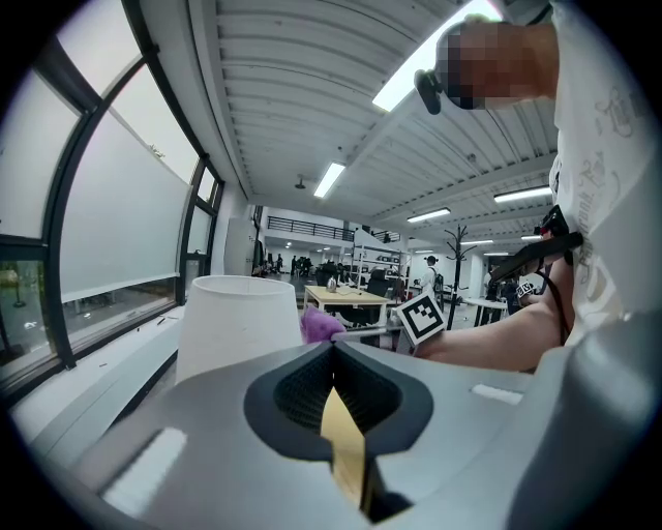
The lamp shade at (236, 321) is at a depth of 14 centimeters.
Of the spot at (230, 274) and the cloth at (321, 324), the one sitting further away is the spot at (230, 274).
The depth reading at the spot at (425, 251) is 459 centimeters.
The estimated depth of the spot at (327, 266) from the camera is 272 centimeters.
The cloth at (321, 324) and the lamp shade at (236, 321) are 17 centimeters apart.
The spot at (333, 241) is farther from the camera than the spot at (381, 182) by 212 centimeters.
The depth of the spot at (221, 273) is 257 centimeters.
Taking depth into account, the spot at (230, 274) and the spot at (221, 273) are 16 centimeters apart.
